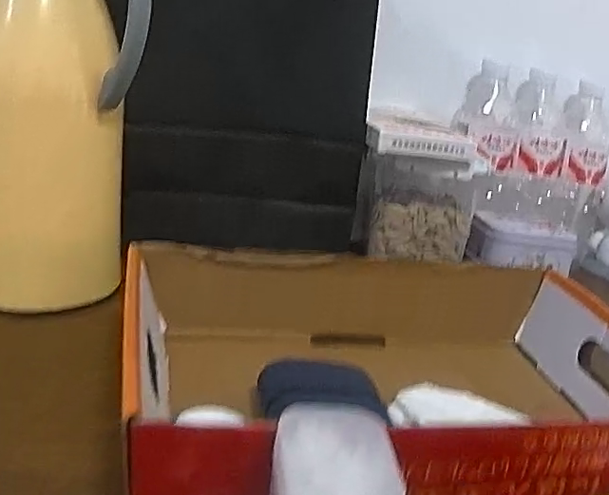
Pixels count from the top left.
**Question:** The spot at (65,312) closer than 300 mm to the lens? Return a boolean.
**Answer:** False

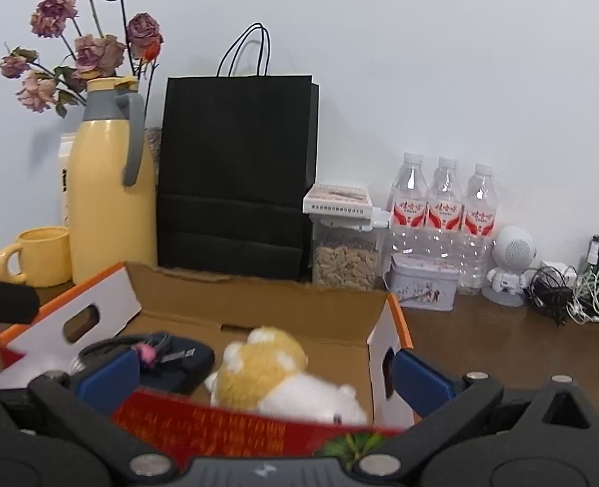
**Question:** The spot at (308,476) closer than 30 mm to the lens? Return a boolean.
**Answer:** False

